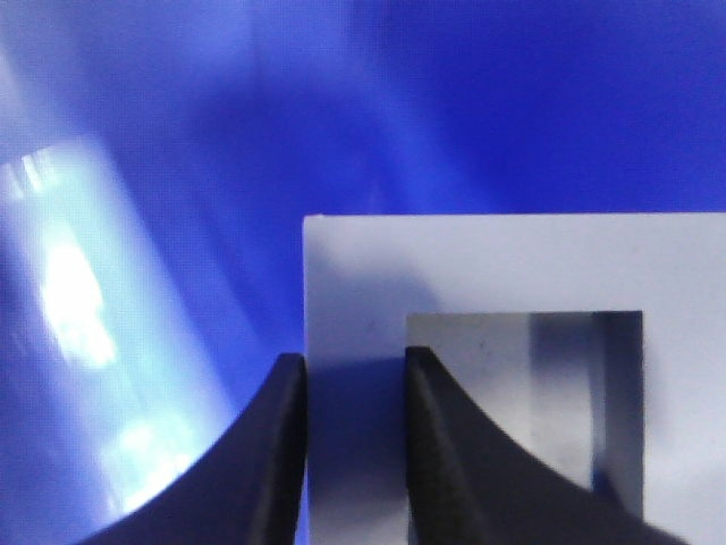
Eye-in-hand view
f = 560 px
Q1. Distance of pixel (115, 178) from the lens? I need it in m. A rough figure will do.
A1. The camera is separated from pixel (115, 178) by 0.31 metres.

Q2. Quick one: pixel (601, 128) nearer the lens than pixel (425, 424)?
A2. Nope.

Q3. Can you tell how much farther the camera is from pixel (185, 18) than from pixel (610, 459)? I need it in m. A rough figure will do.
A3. Along the depth axis, pixel (185, 18) lies beyond pixel (610, 459) by 0.14 metres.

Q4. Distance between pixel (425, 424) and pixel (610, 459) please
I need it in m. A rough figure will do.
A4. A string stretched from pixel (425, 424) to pixel (610, 459) would measure 0.05 metres.

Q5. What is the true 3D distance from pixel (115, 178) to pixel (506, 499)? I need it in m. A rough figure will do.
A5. From pixel (115, 178) to pixel (506, 499) it is 0.29 metres.

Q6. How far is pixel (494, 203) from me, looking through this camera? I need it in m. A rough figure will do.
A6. Pixel (494, 203) sits 0.32 metres from the camera.

